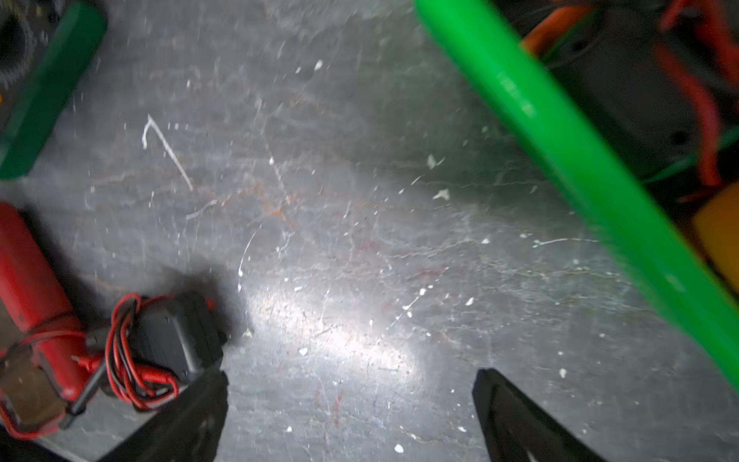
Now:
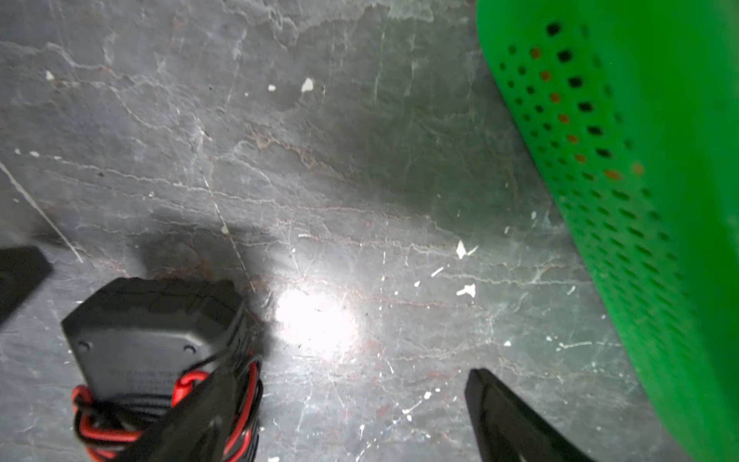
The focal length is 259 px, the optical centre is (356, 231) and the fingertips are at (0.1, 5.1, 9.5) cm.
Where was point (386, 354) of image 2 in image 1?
[384, 252]
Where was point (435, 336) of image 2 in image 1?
[422, 235]
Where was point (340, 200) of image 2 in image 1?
[341, 133]
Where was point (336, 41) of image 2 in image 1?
[334, 37]
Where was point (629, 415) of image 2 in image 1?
[634, 321]
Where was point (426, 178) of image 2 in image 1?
[397, 112]
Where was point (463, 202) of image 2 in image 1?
[428, 125]
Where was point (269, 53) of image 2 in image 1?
[296, 51]
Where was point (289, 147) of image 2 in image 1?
[308, 103]
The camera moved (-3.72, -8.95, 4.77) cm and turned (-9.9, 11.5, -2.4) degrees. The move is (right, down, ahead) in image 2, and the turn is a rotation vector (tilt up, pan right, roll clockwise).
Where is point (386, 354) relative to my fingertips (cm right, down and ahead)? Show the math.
Match in image 1: (384, 252)
Lens distortion: small
Corrected for the turn = (384, 252) rotated by (9.9, -11.5, 2.4) degrees = (332, 207)
Parallax in y = 207 - 354 = -147 px
Pixels from centre = 207 - 231 = -24 px
Depth = (focal length · move down - pixels from centre · move ahead) / parallax = (259 · (-8.95) - (-24) · 4.77) / (-147) = (-2318.05 - (-114.48)) / (-147) = -2203.57 / (-147) = 15.0 cm
Right of the camera ≈ 1.7 cm
Down from the camera ≈ 6.6 cm
From the fingertips = (right, down, depth) - fingertips = (1.7, 6.6, 15.0) - (0.1, 5.1, 9.5) = (1.6, 1.5, 5.5) cm
Would the fingertips close on that exact spot? no
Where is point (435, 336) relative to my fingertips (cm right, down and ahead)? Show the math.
Match in image 1: (422, 235)
Lens distortion: small
Corrected for the turn = (422, 235) rotated by (9.9, -11.5, 2.4) degrees = (370, 192)
Parallax in y = 192 - 336 = -144 px
Pixels from centre = 192 - 231 = -39 px
Depth = (focal length · move down - pixels from centre · move ahead) / parallax = (259 · (-8.95) - (-39) · 4.77) / (-144) = (-2318.05 - (-186.03)) / (-144) = -2132.02 / (-144) = 14.8 cm
Right of the camera ≈ 4.6 cm
Down from the camera ≈ 5.6 cm
From the fingertips = (right, down, depth) - fingertips = (4.6, 5.6, 14.8) - (0.1, 5.1, 9.5) = (4.5, 0.5, 5.3) cm
Would the fingertips close on that exact spot? no
